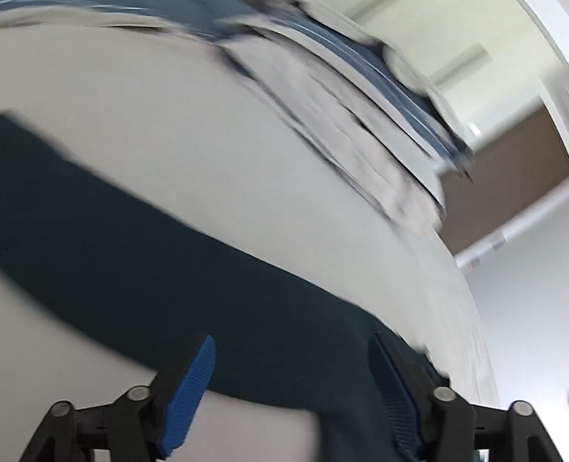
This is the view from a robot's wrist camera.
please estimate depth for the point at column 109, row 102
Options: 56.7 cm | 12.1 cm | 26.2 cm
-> 26.2 cm
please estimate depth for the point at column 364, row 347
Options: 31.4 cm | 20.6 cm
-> 31.4 cm
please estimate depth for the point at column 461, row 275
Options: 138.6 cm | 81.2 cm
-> 138.6 cm
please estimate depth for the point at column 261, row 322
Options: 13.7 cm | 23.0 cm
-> 23.0 cm
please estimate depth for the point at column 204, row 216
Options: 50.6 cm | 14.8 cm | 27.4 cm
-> 27.4 cm
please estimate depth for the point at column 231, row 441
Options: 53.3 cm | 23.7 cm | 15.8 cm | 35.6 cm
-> 15.8 cm
